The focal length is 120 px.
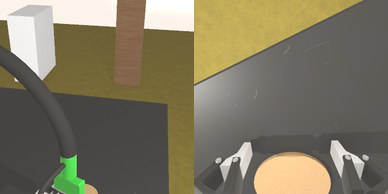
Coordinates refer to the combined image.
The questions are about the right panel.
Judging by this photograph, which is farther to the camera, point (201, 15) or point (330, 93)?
point (201, 15)

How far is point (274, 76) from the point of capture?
0.111 meters

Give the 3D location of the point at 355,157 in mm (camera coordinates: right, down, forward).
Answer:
(57, 54, 107)

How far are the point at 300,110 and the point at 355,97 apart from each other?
0.181 feet

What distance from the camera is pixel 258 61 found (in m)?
0.107

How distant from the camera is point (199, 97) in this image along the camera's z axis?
0.383ft

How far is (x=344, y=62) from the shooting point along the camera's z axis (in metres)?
0.108

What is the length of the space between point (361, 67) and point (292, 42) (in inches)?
2.62

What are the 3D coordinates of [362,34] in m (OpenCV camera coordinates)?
(0.060, -0.052, 0.101)

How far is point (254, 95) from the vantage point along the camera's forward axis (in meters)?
0.117

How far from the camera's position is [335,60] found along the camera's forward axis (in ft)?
0.353

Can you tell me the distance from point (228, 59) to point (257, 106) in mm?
793

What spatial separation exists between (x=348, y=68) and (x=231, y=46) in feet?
2.707

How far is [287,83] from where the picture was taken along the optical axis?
113 millimetres

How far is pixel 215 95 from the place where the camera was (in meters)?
0.116
